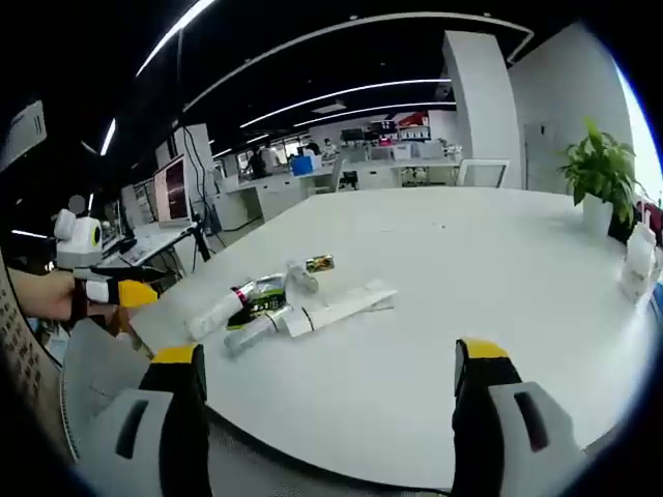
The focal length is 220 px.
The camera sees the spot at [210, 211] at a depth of 3.6 m.
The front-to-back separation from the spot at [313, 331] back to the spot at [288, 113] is 4.6 m.
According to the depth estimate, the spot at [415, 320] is 0.3 m from the camera.
